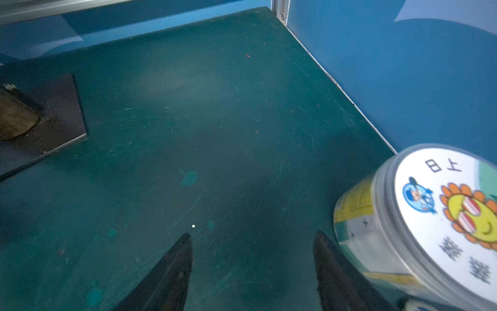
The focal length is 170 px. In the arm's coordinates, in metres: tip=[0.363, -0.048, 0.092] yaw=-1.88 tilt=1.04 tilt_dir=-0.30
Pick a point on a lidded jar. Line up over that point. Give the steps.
Lidded jar: at (419, 228)
Going straight down, the gripper lands at: (254, 259)
Offset right in the picture ~ 0.089 m
Offset up in the picture ~ 0.010 m
Picture right, in the arm's axes = (cos(yaw), sin(yaw)) = (cos(-1.88), sin(-1.88)) = (-0.304, -0.953)
Picture up, in the arm's axes = (-sin(yaw), cos(yaw)) = (0.953, -0.304)
Move = offset right * picture right + offset up * picture up = 0.089 * (-0.304, -0.953) + 0.010 * (0.953, -0.304) = (-0.018, -0.088) m
New position = tip + move = (0.363, -0.048) + (-0.018, -0.088) = (0.345, -0.136) m
Length of the move = sqrt((-0.018)**2 + (-0.088)**2) = 0.090 m
Already lined up (within 0.02 m)? 0.090 >= 0.02, so no
